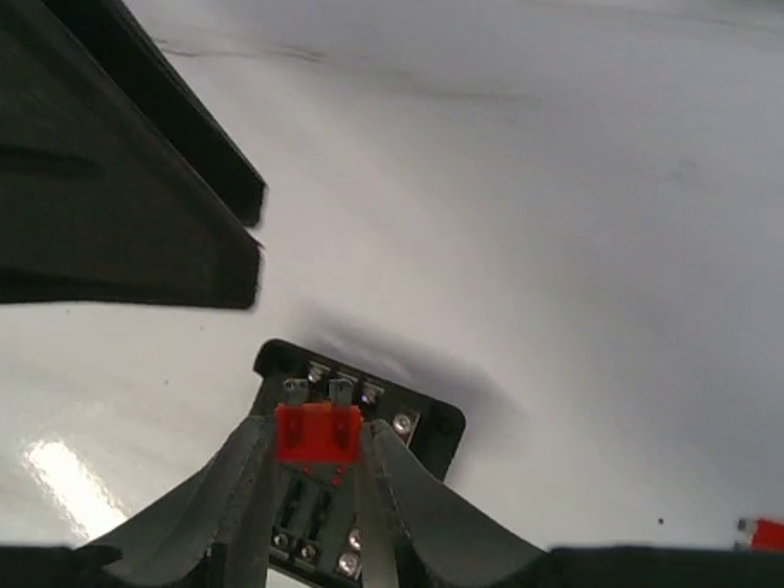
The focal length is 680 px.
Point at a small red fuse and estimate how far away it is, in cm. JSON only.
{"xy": [317, 433], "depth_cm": 14.6}
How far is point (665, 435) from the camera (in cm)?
27.7
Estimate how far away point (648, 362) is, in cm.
28.2
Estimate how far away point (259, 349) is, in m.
0.296
